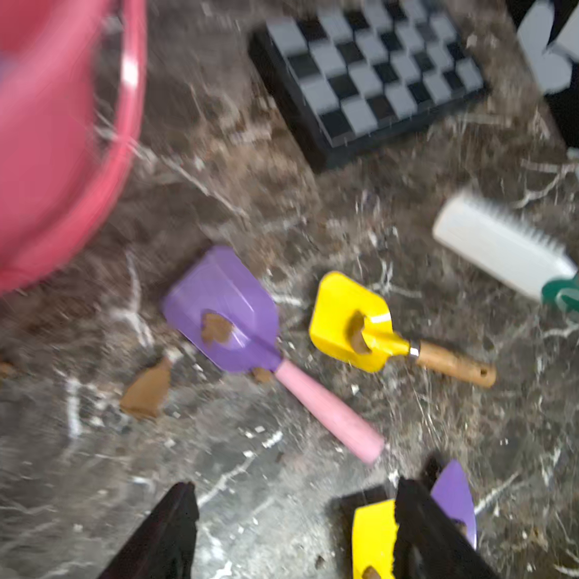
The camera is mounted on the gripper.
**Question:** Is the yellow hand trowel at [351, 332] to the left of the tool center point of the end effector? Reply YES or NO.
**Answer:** NO.

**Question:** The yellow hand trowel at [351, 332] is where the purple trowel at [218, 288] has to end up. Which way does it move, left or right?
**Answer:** Right.

